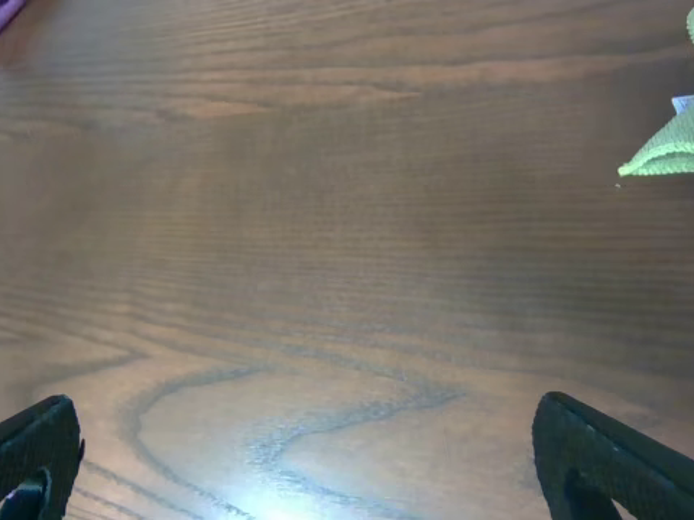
Input: Let me know the depth of the small white tag @ (681, 101).
Output: Close to 237 millimeters.
Input: left or right for the small white tag @ (681, 101)
Output: Confirmed: right.
Input: Vertical offset of the small white tag @ (681, 101) w.r.t. gripper axis, end-effector frame.
Output: You need 45 millimeters up.
